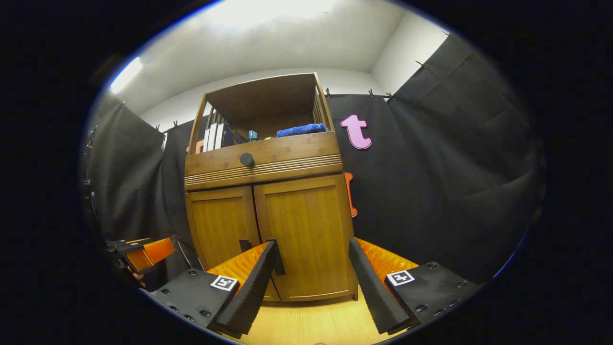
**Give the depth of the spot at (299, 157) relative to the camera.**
48.1cm

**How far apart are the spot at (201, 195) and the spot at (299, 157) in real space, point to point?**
37.3cm

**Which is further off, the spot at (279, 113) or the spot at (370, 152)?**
the spot at (370, 152)

